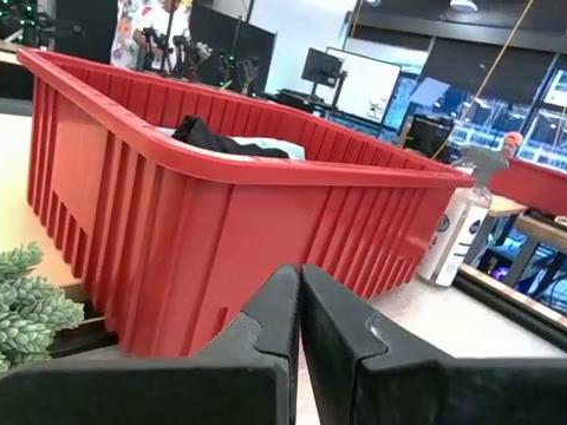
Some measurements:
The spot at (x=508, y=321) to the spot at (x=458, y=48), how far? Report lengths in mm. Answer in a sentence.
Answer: Measured point to point, the spot at (x=508, y=321) and the spot at (x=458, y=48) are 4091 millimeters apart.
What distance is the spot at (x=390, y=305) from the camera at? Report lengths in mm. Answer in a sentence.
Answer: The distance from the camera to the spot at (x=390, y=305) comes out to 626 millimeters.
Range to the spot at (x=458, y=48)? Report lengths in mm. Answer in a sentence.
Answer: In this image, the depth of the spot at (x=458, y=48) is roughly 4058 millimeters.
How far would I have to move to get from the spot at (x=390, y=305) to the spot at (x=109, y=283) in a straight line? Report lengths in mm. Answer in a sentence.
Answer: The straight-line distance between the spot at (x=390, y=305) and the spot at (x=109, y=283) is 446 millimeters.
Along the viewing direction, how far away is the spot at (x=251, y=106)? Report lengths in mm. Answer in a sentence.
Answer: From the viewpoint of this photo, the spot at (x=251, y=106) is 737 millimeters away.
